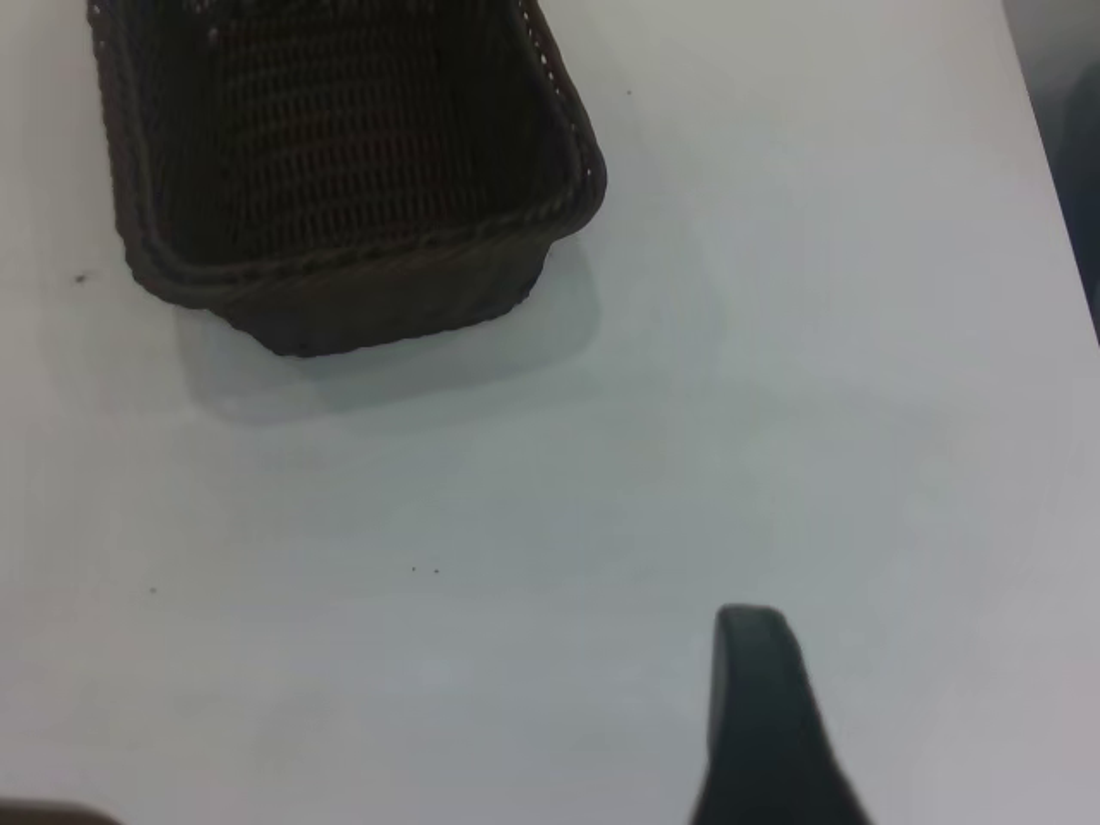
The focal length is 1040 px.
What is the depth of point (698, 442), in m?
0.496
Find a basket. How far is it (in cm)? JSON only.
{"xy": [346, 176], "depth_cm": 55.5}
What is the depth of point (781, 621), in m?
0.453
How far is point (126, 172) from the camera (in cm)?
41.9
